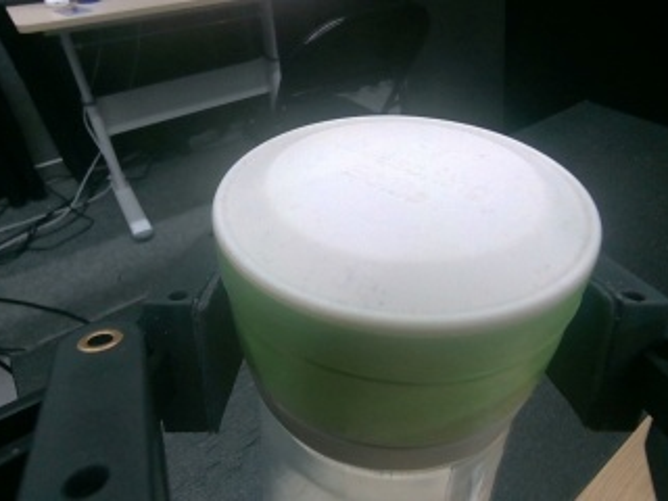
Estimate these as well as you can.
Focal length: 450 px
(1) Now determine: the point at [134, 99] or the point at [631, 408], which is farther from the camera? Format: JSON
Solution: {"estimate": "point at [134, 99]"}
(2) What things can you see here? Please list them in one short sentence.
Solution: I can see a lidded container, dark gripper fingers, a table, cables and a grey floor.
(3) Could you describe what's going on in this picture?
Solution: A container with a white-topped green lid and a see-through body sits between two dark gripper fingers, filling much of the view. Behind it is a dim room with a grey floor, a light-topped table with pale legs, and some loose cables on the left.
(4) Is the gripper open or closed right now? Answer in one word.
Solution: Open
